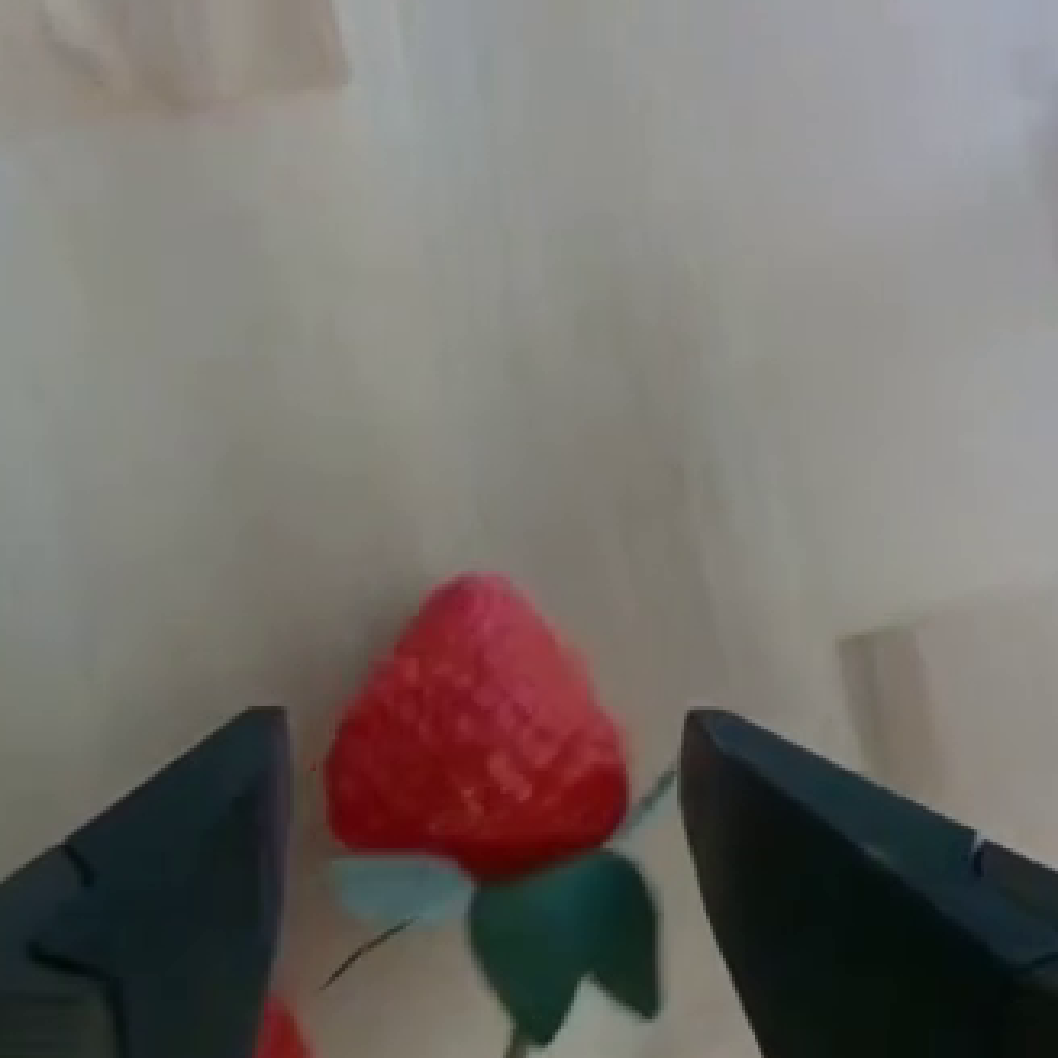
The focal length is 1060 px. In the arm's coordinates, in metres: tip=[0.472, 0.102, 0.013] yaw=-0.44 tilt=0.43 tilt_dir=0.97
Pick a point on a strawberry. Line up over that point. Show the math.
Strawberry: pixel (475, 756)
Spot straight below the gripper: (516, 760)
Offset right in the picture ≈ -0.006 m
Offset up in the picture ≈ 0.001 m
Picture right, in the arm's axes = (cos(yaw), sin(yaw)) = (cos(-0.44), sin(-0.44)) = (0.905, -0.426)
Picture up, in the arm's axes = (-sin(yaw), cos(yaw)) = (0.426, 0.905)
Move = offset right · picture right + offset up · picture up = -0.006 · (0.905, -0.426) + 0.001 · (0.426, 0.905) = (-0.005, 0.003) m
Goal = tip + move = (0.472, 0.102) + (-0.005, 0.003) = (0.467, 0.105) m
Distance to move = √((-0.005)² + 0.003²) = 0.006 m
Lined up to begin with (within 0.02 m)? 0.006 < 0.02, so yes
